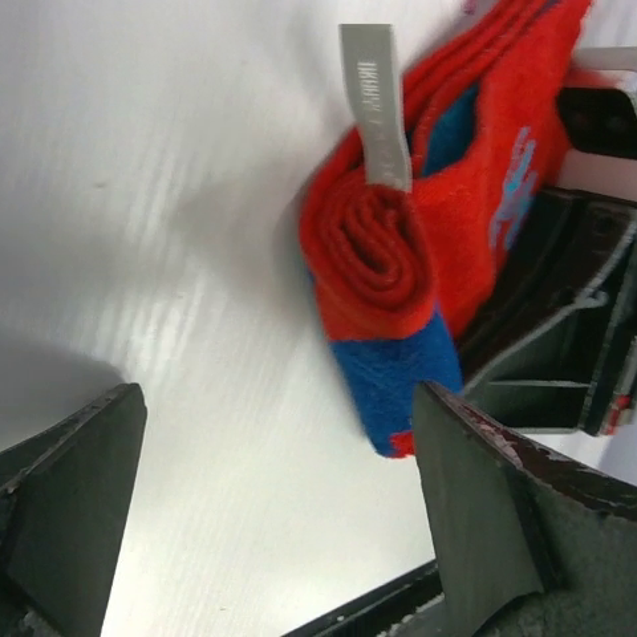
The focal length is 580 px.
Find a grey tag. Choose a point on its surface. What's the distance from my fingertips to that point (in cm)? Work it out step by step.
Where the fingertips would meet: pixel (274, 392), depth ~ 14.9 cm
Grey tag: pixel (376, 106), depth ~ 14.8 cm
Forward = object depth - fingertip depth = 14.8 - 14.9 = -0.1 cm
Right of the fingertips ~ 2.6 cm
Down from the fingertips ~ -7.4 cm
Total distance = sqrt(forward**2 + right**2 + down**2) = sqrt((-0.1)**2 + 2.6**2 + (-7.4)**2) = 7.8 cm
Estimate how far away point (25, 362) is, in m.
0.125
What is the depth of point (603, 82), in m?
0.225
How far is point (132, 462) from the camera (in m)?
0.134
